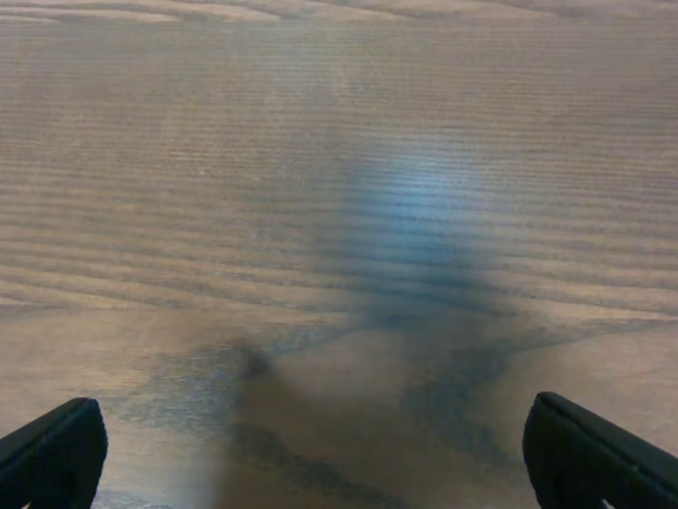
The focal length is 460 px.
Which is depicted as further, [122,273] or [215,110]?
[215,110]

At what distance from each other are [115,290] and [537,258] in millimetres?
181

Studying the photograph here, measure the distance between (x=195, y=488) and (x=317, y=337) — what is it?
0.07 m

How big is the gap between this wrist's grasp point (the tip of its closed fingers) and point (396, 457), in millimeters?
85

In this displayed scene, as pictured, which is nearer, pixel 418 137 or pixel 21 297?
pixel 21 297

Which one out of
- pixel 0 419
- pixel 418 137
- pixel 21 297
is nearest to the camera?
pixel 0 419

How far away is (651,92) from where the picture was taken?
0.25m

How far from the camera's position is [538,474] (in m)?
0.08

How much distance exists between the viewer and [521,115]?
23.8cm

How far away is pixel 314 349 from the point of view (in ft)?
0.59

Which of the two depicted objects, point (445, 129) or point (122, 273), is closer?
point (122, 273)

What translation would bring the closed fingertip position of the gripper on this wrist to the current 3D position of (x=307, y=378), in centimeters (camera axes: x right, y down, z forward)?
(-0.5, 1.4, 8.2)

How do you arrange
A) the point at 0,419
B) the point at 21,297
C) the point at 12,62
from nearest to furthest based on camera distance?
1. the point at 0,419
2. the point at 21,297
3. the point at 12,62

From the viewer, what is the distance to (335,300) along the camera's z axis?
0.626 feet

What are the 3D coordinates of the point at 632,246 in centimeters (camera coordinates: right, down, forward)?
(12.6, -0.3, 20.5)

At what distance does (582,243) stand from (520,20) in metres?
0.14

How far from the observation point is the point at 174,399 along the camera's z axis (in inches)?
6.75

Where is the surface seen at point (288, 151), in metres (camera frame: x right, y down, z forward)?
(-0.025, -0.050, 0.225)

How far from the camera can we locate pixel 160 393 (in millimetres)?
172

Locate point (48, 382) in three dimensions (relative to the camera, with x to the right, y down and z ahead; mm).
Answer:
(-115, 51, 173)

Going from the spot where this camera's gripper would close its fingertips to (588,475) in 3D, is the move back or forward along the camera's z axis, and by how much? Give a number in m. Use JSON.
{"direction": "back", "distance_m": 0.026}

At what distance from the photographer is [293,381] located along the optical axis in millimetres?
176

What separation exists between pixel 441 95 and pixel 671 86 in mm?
119

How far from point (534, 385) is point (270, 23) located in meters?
0.23

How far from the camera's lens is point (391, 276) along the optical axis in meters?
0.20

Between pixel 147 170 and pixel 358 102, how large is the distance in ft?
0.37

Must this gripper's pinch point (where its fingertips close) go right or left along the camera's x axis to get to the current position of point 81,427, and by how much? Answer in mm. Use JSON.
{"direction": "left", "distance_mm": 42}
